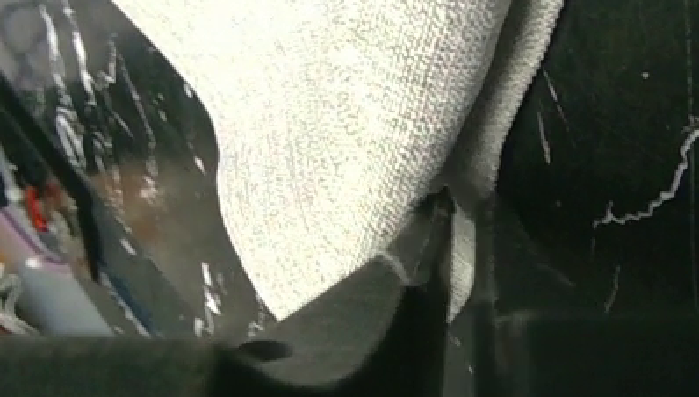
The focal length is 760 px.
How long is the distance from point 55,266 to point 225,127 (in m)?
0.394

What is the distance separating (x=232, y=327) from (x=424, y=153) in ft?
0.642

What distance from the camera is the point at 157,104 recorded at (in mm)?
286

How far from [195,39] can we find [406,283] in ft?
0.484

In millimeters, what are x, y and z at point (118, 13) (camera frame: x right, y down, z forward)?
(-80, -66, 282)

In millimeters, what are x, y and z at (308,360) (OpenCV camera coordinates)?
(-3, 14, 72)

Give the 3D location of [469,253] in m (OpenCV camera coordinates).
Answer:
(0.026, 0.012, 0.163)

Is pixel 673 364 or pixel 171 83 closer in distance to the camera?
pixel 673 364

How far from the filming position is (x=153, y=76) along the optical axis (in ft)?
0.915

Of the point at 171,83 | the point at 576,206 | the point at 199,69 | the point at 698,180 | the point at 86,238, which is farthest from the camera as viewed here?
the point at 86,238

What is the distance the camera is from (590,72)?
11.7 centimetres

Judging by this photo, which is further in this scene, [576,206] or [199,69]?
[199,69]

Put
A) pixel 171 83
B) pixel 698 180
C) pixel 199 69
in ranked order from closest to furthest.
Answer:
pixel 698 180 < pixel 199 69 < pixel 171 83

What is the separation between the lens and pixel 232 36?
8.14 inches

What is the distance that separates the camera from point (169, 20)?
0.239m

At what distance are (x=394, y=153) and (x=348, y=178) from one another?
0.018 metres

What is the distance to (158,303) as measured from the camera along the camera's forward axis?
0.402 m

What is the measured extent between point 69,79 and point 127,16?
10.3 centimetres

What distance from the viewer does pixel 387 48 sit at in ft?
0.431

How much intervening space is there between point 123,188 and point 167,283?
48 millimetres

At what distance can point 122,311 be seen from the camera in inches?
17.76

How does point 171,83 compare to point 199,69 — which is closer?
point 199,69

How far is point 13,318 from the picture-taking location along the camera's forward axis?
0.743 m
